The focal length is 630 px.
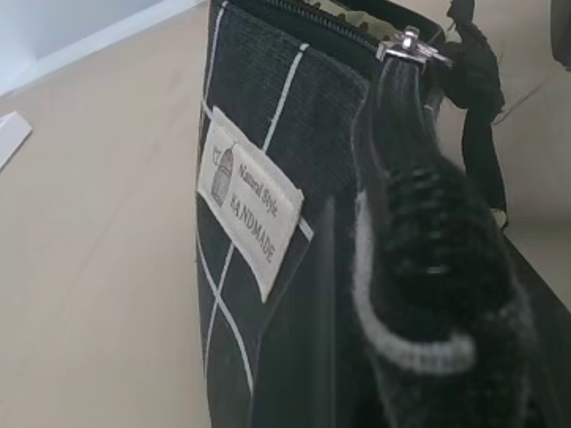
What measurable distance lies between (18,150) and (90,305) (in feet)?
1.073

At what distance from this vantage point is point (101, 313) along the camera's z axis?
0.945ft

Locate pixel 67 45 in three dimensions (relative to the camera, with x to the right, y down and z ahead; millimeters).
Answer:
(-323, -252, 931)

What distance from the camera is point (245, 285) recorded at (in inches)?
6.20

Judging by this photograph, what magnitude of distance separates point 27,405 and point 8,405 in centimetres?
1.3

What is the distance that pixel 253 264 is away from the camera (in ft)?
0.498

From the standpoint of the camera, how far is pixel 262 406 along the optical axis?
0.068m

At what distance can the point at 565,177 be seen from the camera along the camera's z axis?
0.198 meters

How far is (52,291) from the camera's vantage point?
32.8 cm

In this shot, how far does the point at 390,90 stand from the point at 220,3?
0.307 feet

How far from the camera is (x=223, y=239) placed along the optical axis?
0.553 feet

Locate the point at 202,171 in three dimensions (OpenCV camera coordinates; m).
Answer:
(-0.023, -0.012, 0.179)

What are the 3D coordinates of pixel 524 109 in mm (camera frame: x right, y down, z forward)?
(94, -41, 235)

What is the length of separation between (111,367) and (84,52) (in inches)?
24.23

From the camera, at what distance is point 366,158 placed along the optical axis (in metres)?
0.072

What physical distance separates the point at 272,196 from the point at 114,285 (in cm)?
18.3

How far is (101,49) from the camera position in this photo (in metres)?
0.746
